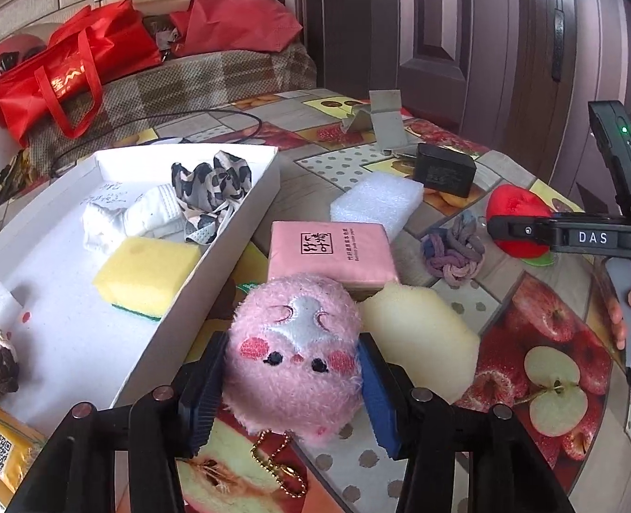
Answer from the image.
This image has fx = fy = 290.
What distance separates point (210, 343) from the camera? Point (210, 343) sits about 10.2 centimeters away.
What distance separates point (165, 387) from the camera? Point (165, 387) sits about 7.2 centimeters away.
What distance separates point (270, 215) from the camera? Point (270, 215) sits about 23.2 centimeters away.
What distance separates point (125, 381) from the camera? Point (125, 381) sits about 8.2 centimeters away.
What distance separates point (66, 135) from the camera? Point (66, 135) sits about 38.6 centimeters away.
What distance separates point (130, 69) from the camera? Point (130, 69) sits about 43.6 centimeters away.
